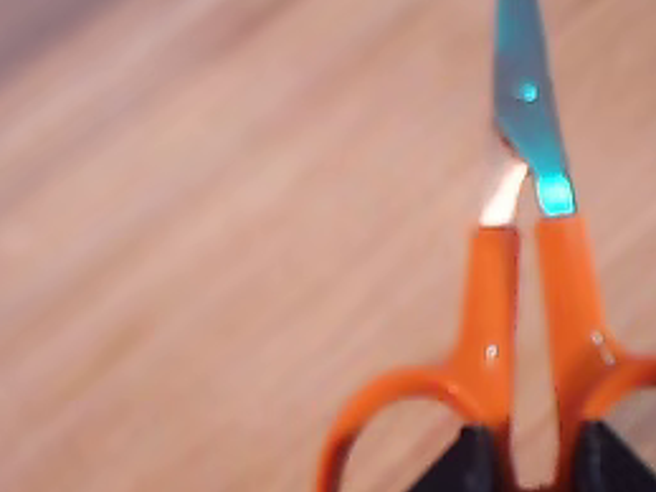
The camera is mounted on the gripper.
A string stretched from the spot at 360,244 to the spot at 583,209 would measure 0.05 metres.
The depth of the spot at 637,272 is 0.25 metres.
The picture puts the spot at 360,244 at a depth of 0.28 metres.
From where the picture was taken, the spot at 193,414 is about 0.26 metres away.
